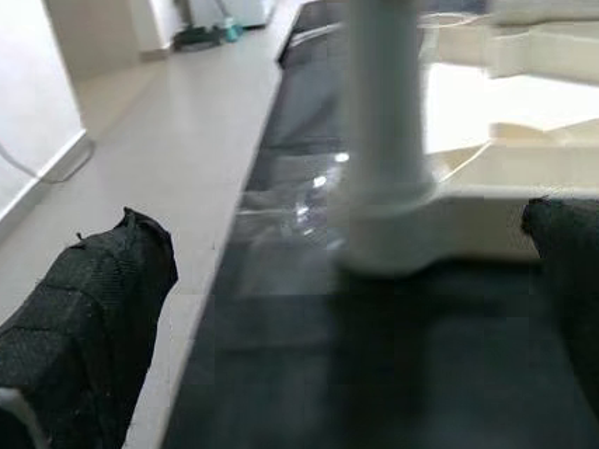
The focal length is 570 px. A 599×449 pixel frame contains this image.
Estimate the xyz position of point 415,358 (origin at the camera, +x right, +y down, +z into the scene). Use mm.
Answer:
(41, 48, 205)

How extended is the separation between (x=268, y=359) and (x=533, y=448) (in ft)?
0.306

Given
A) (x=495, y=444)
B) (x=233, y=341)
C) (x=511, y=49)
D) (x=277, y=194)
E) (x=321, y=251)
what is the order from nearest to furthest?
(x=495, y=444), (x=233, y=341), (x=321, y=251), (x=277, y=194), (x=511, y=49)

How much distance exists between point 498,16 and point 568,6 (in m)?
0.051

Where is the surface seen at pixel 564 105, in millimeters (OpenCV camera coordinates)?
(172, -77, 357)

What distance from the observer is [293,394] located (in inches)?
7.79

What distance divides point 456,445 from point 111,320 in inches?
5.30

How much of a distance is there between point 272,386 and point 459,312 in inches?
3.07

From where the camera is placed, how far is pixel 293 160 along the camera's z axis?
356mm

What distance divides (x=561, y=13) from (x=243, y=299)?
0.340 meters

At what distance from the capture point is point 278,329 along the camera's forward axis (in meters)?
0.227

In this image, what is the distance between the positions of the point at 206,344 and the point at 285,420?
1.98 inches

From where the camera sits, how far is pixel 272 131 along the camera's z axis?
0.401 metres

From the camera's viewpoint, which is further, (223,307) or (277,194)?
(277,194)

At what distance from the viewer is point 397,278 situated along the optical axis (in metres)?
0.244

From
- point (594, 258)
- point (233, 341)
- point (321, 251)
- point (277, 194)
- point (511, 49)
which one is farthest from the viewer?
point (511, 49)

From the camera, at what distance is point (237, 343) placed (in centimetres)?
22.3

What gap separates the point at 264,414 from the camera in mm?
193

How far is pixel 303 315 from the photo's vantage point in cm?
23.2

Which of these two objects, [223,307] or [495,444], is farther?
[223,307]

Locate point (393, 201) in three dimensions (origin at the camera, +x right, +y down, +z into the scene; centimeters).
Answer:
(3.8, -0.9, 22.8)

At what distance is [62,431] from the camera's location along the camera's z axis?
0.066 meters

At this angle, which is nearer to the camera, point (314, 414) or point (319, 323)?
point (314, 414)
